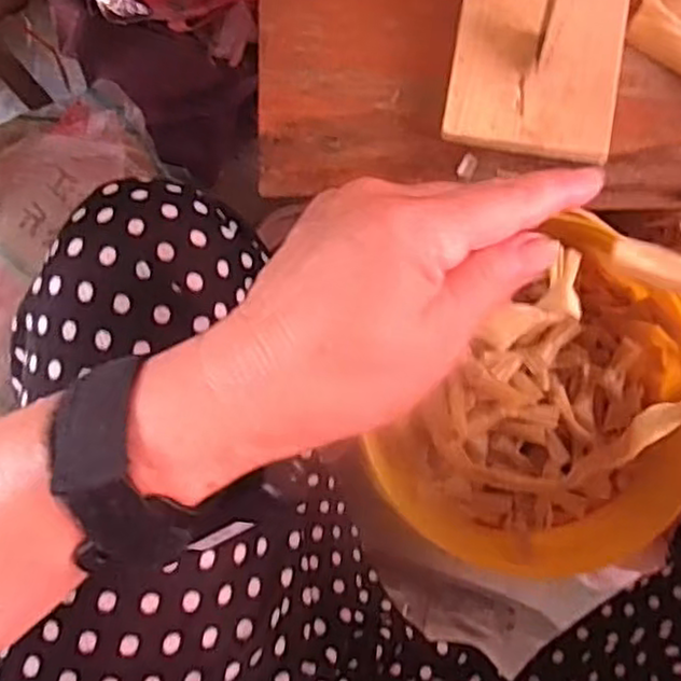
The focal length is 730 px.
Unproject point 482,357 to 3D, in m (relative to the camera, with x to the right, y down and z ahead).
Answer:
(0.106, 0.010, 0.547)

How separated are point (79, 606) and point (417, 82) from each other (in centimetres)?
27.4

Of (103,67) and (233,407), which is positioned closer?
(233,407)

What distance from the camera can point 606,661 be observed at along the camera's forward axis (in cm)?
45.6

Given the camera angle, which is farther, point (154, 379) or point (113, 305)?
point (113, 305)

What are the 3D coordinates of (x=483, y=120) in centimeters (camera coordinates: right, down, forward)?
(6.5, -10.0, 31.6)

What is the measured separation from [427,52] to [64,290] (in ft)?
0.653

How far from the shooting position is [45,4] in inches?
30.31

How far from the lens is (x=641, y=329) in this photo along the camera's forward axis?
21.91 inches

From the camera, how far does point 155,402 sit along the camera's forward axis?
0.232 m

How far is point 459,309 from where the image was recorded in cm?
23.6

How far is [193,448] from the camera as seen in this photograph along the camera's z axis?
22.9 centimetres

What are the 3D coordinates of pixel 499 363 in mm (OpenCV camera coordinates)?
(119, 15, 545)

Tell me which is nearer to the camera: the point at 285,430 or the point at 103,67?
the point at 285,430

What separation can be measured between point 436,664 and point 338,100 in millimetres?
324

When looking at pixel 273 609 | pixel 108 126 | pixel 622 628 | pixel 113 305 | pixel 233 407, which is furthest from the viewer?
pixel 108 126

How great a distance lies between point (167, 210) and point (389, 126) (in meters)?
0.111

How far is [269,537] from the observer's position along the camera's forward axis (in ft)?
1.243

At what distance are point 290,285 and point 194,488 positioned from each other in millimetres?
69

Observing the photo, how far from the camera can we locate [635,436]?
436 millimetres

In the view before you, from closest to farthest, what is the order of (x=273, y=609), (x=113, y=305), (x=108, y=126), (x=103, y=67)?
(x=113, y=305) → (x=273, y=609) → (x=108, y=126) → (x=103, y=67)

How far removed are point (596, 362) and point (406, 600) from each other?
0.308m

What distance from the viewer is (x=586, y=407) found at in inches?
21.87
